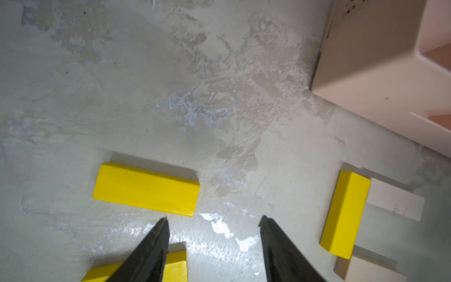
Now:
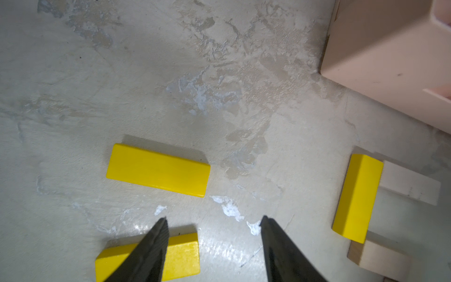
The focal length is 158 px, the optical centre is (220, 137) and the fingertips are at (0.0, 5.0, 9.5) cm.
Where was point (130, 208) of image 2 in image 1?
[118, 227]
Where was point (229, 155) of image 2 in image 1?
[219, 173]
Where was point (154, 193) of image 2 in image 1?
[142, 212]
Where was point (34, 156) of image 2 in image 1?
[17, 175]
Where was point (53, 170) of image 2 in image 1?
[38, 190]
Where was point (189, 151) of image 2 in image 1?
[179, 169]
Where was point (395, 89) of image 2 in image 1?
[382, 110]
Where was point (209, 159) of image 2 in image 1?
[199, 176]
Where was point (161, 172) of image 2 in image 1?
[150, 192]
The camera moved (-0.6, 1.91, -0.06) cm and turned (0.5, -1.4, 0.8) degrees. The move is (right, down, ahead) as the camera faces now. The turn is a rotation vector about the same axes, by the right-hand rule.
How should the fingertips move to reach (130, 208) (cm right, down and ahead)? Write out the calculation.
Match in image 1: (118, 227)
Lens distortion: small
With the camera's turn undone = (118, 227) rotated by (-0.5, 1.4, -0.8) degrees = (124, 229)
Disparity in y = 229 - 208 = 21 px
Pixels from centre = 229 - 137 = 92 px
Depth = (focal length × move down - pixels from centre × move ahead) / disparity = (158 × 1.91 - 92 × (-0.06)) / 21 = (301.78 - (-5.52)) / 21 = 307.3 / 21 = 14.6 cm
Right of the camera ≈ -8.3 cm
Down from the camera ≈ 6.1 cm
Offset = (right, down, depth) - fingertips = (-8.3, 6.1, 14.6) - (0.0, 5.0, 9.5) = (-8.3, 1.1, 5.1) cm
Between the fingers? no
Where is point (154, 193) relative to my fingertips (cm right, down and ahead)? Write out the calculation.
Match in image 1: (142, 212)
Lens distortion: small, but non-square pixels can throw off triangulation
Depth ≈ 16.0 cm
Right of the camera ≈ -6.7 cm
Down from the camera ≈ 5.3 cm
Offset = (right, down, depth) - fingertips = (-6.7, 5.3, 16.0) - (0.0, 5.0, 9.5) = (-6.7, 0.3, 6.5) cm
Between the fingers? no
